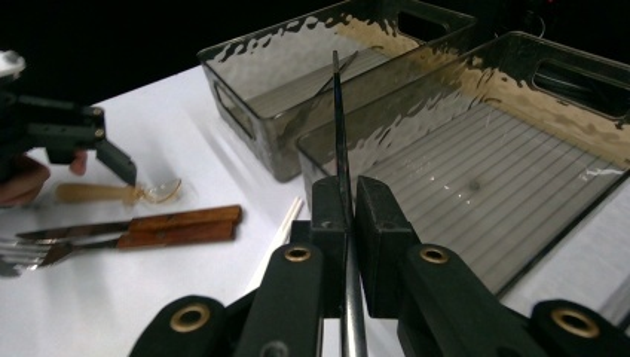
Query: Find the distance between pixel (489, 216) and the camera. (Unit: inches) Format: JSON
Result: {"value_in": 10.2}
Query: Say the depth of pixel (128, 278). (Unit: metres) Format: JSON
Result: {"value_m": 0.253}
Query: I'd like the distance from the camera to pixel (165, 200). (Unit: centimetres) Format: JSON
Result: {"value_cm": 30.4}
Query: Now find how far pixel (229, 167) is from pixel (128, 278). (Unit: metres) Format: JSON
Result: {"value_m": 0.132}
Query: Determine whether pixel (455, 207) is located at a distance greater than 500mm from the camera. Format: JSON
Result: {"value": false}
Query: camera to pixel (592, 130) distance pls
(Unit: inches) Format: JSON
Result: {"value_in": 11.5}
